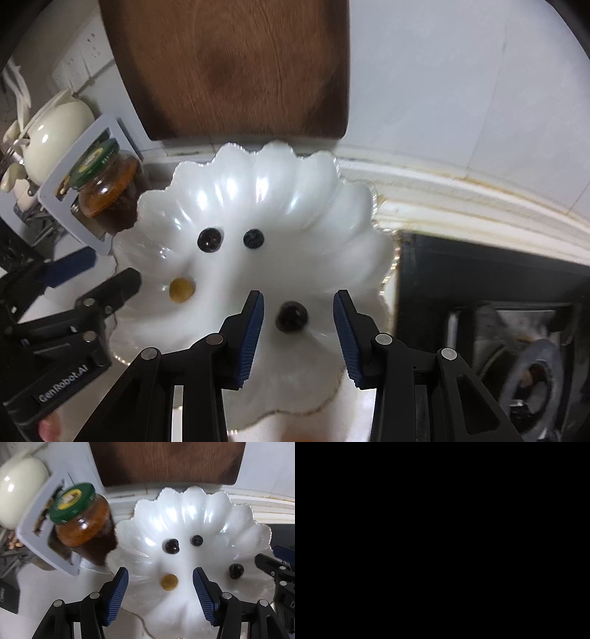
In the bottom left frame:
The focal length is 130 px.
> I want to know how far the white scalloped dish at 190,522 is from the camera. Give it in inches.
The white scalloped dish at 190,522 has a depth from the camera of 11.0 inches.
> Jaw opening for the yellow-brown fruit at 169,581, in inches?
Edge to edge, the yellow-brown fruit at 169,581 spans 1.2 inches.
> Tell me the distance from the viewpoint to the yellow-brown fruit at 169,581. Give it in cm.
Along the camera's viewing axis, the yellow-brown fruit at 169,581 is 20.8 centimetres out.
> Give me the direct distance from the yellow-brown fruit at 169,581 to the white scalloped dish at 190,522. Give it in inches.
The segment joining the yellow-brown fruit at 169,581 and the white scalloped dish at 190,522 has a length of 5.3 inches.
